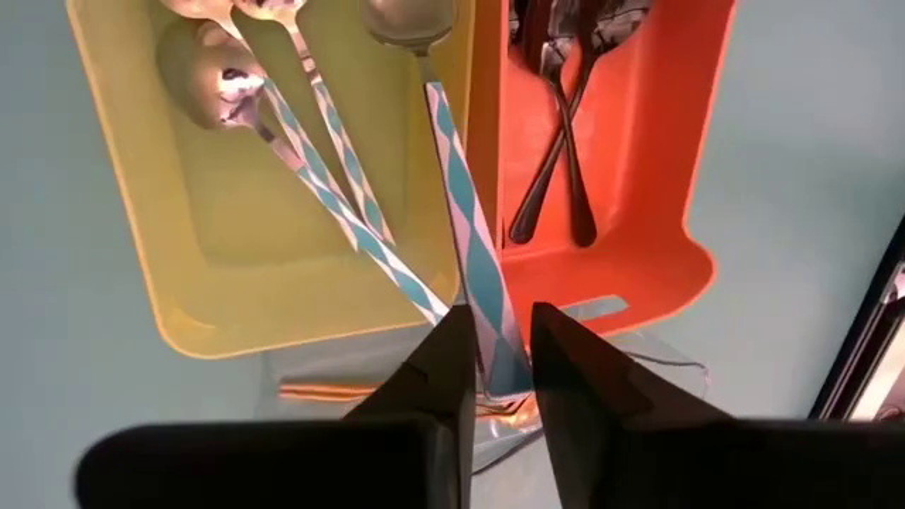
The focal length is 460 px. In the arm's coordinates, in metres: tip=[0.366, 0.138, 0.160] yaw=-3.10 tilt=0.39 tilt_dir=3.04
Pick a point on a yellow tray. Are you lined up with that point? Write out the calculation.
Yellow tray: pixel (262, 283)
Going straight down, the gripper lands at: (492, 331)
Offset right in the image ≈ -0.054 m
Offset up in the image ≈ -0.047 m (measured in the arm's xy plane; from this camera angle, the point appears above the landing spot)
Image right, in the arm's axes = (cos(yaw), sin(yaw)) = (cos(-3.10), sin(-3.10)) = (-0.999, -0.042)
Image up, in the arm's axes = (-sin(yaw), cos(yaw)) = (0.042, -0.999)
Move = offset right × image right + offset up × image up = -0.054 × (-0.999, -0.042) + (-0.047) × (0.042, -0.999) = (0.052, 0.049) m
New position = tip + move = (0.366, 0.138) + (0.052, 0.049) = (0.418, 0.187) m
Distance to move = √(0.052² + 0.049²) = 0.071 m
Lined up (within 0.02 m)? 0.071 ≥ 0.02, so no
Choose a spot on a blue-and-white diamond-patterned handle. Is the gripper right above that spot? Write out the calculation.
Blue-and-white diamond-patterned handle: pixel (504, 358)
Going straight down, the gripper lands at: (492, 331)
Offset right in the image ≈ -0.003 m
Offset up in the image ≈ 0.001 m
Image right, in the arm's axes = (cos(yaw), sin(yaw)) = (cos(-3.10), sin(-3.10)) = (-0.999, -0.042)
Image up, in the arm's axes = (-sin(yaw), cos(yaw)) = (0.042, -0.999)
Move = offset right × image right + offset up × image up = -0.003 × (-0.999, -0.042) + 0.001 × (0.042, -0.999) = (0.003, -0.001) m
New position = tip + move = (0.366, 0.138) + (0.003, -0.001) = (0.369, 0.137) m
Distance to move = √(0.003² + (-0.001)²) = 0.003 m
Lined up (within 0.02 m)? 0.003 < 0.02, so yes
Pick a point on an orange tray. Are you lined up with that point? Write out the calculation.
Orange tray: pixel (642, 119)
Going straight down, the gripper lands at: (492, 331)
Offset right in the image ≈ 0.179 m
Offset up in the image ≈ 0.023 m
Image right, in the arm's axes = (cos(yaw), sin(yaw)) = (cos(-3.10), sin(-3.10)) = (-0.999, -0.042)
Image up, in the arm's axes = (-sin(yaw), cos(yaw)) = (0.042, -0.999)
Move = offset right × image right + offset up × image up = 0.179 × (-0.999, -0.042) + 0.023 × (0.042, -0.999) = (-0.178, -0.030) m
New position = tip + move = (0.366, 0.138) + (-0.178, -0.030) = (0.188, 0.108) m
Distance to move = √((-0.178)² + (-0.030)²) = 0.181 m
Lined up (within 0.02 m)? 0.181 ≥ 0.02, so no
